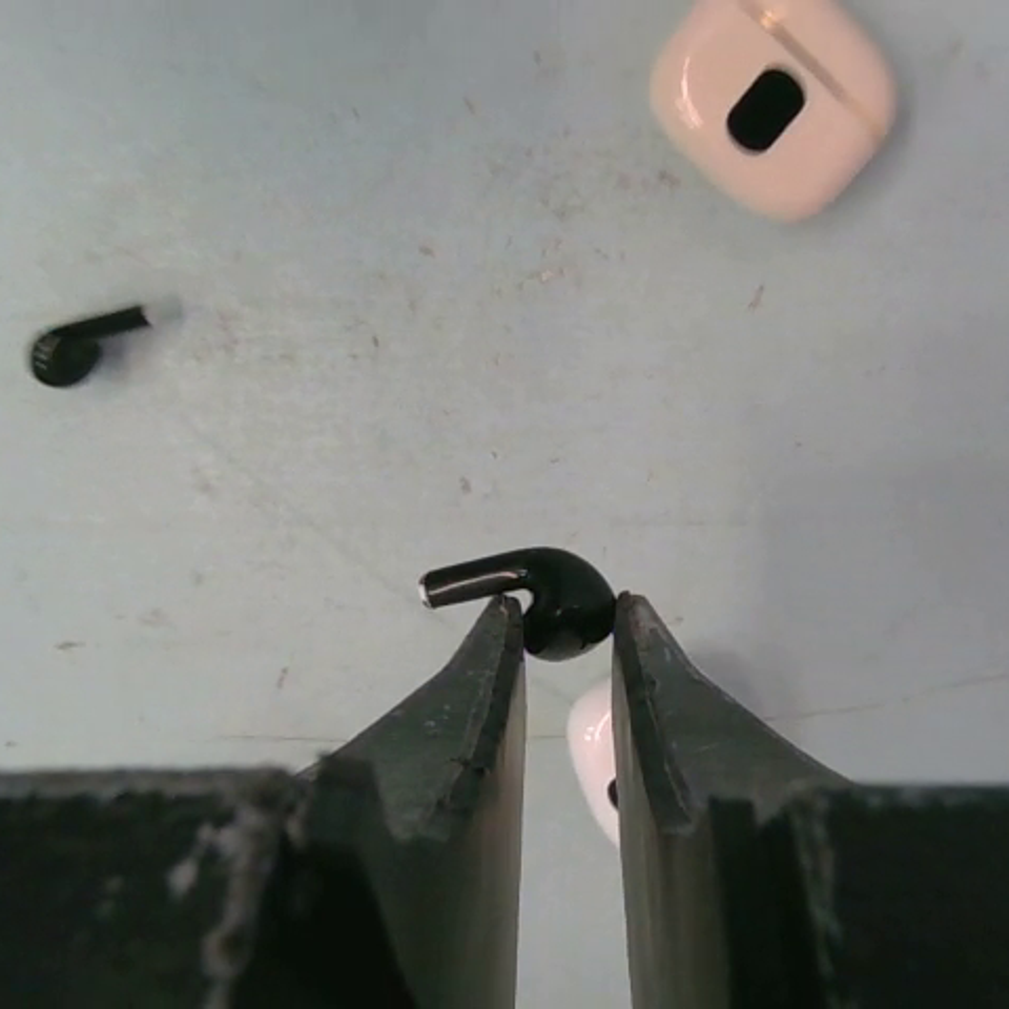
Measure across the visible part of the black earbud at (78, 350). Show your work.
Real size ≈ 2.9 cm
Edge pixels: (33, 369), (150, 322)
Size in pixels = sqrt((150 - 33)^2 + (369 - 322)^2) = 126 px
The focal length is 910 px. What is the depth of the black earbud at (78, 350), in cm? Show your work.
Depth = focal length * real size / size in pixels = 910 * 2.9 / 126 = 20.9 cm
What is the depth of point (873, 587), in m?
0.255
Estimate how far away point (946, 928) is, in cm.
3.1
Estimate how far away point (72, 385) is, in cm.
21.9
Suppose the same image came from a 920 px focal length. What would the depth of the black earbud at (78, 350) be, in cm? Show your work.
Depth = focal length * real size / size in pixels = 920 * 2.9 / 126 = 21.2 cm
